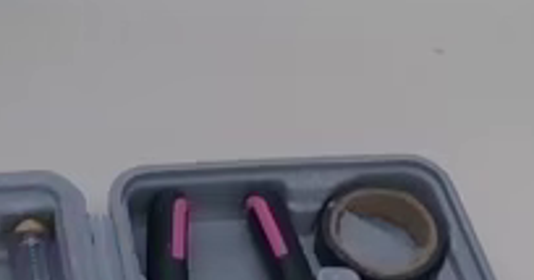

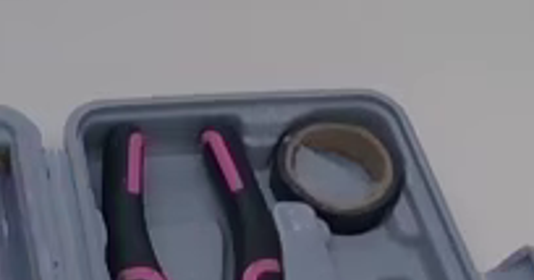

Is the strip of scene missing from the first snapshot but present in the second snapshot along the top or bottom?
bottom
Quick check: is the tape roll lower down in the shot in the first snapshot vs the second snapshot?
yes
